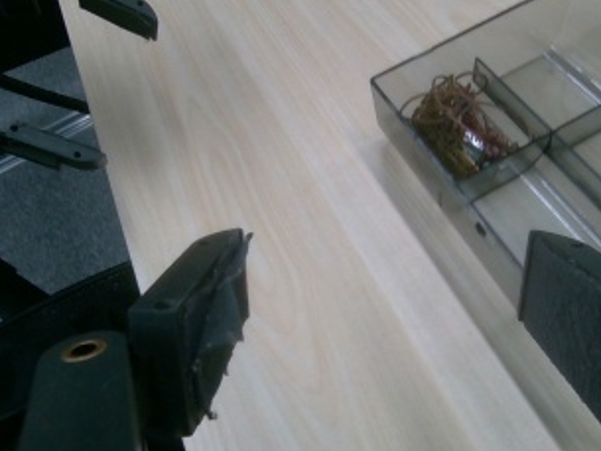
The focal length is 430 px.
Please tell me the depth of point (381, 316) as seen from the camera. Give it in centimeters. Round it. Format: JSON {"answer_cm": 19}
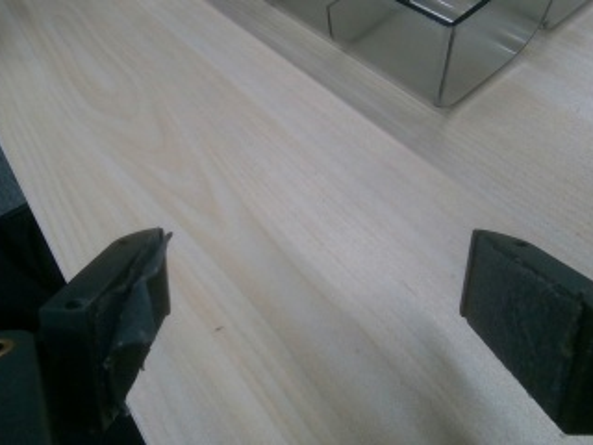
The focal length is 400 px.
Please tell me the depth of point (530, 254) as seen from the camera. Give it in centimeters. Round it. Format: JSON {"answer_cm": 8}
